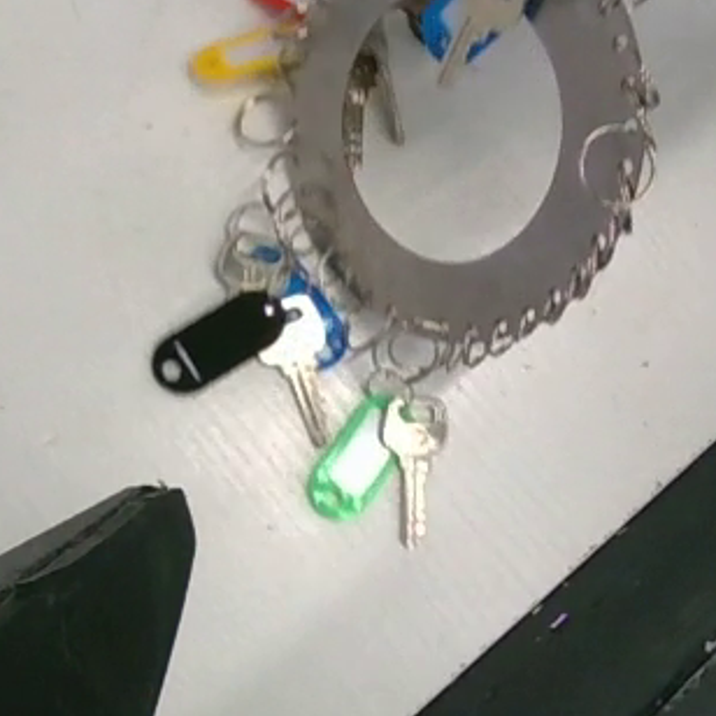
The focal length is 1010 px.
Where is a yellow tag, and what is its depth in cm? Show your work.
Pixel: (235, 59)
Edge pixels: (192, 62), (280, 51)
Span in pixels = sqrt((280 - 192)^2 + (62 - 51)^2) = 89 px
Physical span ≈ 3.1 cm
Distance = focal length * physical span / span in pixels = 1010 * 3.1 / 89 = 35.2 cm
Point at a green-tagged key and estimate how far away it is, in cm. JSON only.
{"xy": [352, 470], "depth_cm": 35.3}
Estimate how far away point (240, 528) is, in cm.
34.0
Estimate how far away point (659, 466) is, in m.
0.384
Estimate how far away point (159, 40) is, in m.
0.355
